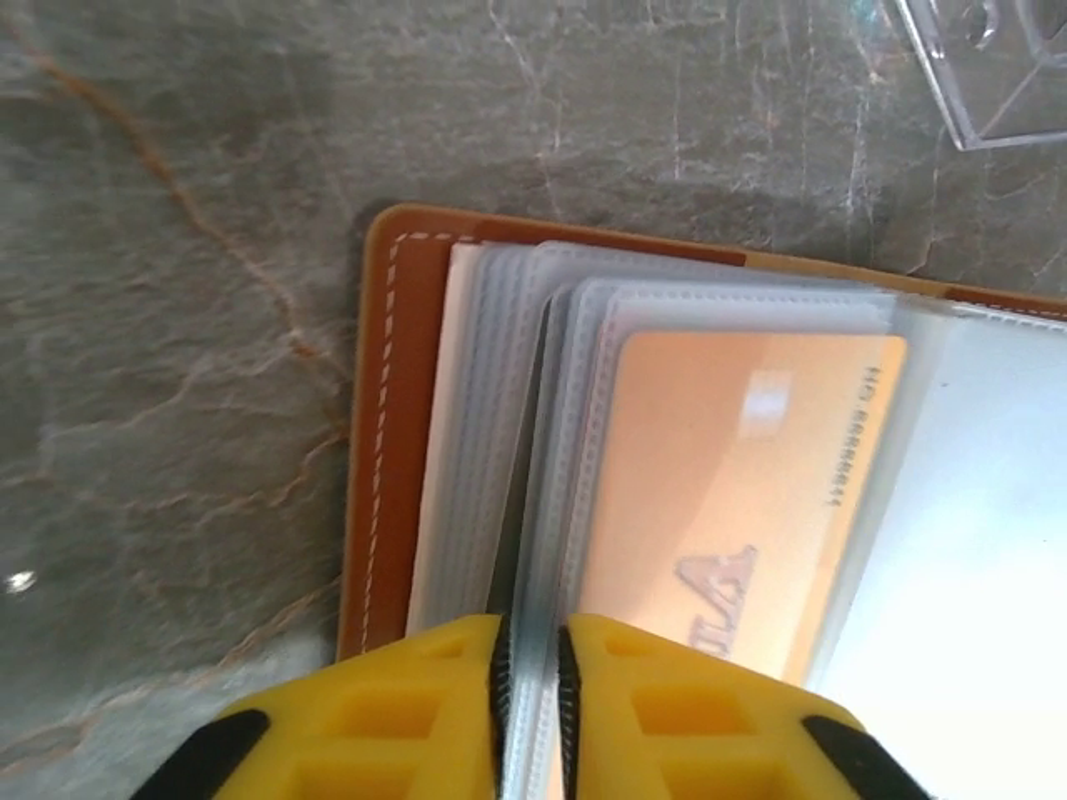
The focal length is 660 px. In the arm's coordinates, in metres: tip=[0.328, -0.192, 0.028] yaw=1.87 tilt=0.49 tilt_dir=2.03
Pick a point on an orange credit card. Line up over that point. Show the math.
Orange credit card: pixel (734, 502)
Where the gripper would land: (533, 644)
Gap right in the picture: about 0.031 m
Gap up in the picture: about 0.017 m
Picture right, in the arm's axes = (cos(yaw), sin(yaw)) = (cos(1.87), sin(1.87)) = (-0.295, 0.956)
Picture up, in the arm's axes = (-sin(yaw), cos(yaw)) = (-0.956, -0.295)
Move = gap right * picture right + gap up * picture up = 0.031 * (-0.295, 0.956) + 0.017 * (-0.956, -0.295) = (-0.025, 0.025) m
New position = tip + move = (0.328, -0.192) + (-0.025, 0.025) = (0.303, -0.167) m
Distance to move = sqrt((-0.025)^2 + 0.025^2) = 0.035 m
Already lined up (within 0.02 m)? 0.035 >= 0.02, so no
